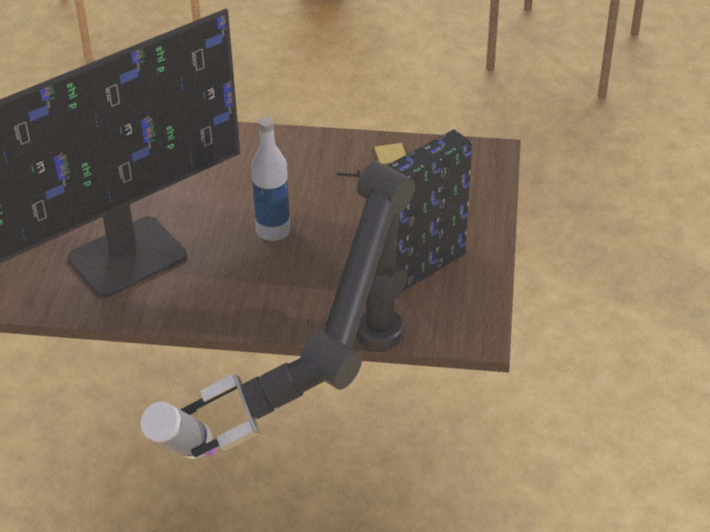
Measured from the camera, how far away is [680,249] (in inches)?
157.36

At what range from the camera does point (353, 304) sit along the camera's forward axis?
245.8cm

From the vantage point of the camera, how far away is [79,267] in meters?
3.024

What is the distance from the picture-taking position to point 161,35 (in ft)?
9.066

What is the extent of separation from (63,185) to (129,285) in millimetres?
280

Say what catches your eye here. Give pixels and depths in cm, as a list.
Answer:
- monitor [117, 149]: 285.8 cm
- tile [389, 153]: 329.5 cm

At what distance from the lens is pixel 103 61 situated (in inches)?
106.68

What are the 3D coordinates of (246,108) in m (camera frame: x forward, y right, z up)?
(4.488, -0.345, 0.501)

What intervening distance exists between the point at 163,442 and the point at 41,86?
0.742 m

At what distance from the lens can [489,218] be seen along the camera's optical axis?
313.9 centimetres

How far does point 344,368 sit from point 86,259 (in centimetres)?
87.9

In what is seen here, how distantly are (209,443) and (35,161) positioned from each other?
0.704m

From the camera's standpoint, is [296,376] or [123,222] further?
[123,222]

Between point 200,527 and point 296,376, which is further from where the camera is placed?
point 200,527

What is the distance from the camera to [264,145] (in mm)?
2937

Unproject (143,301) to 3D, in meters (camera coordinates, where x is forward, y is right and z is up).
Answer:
(2.962, -0.444, -0.074)

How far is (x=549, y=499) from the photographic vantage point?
3.370 m

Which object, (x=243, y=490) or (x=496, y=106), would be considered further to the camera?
(x=496, y=106)
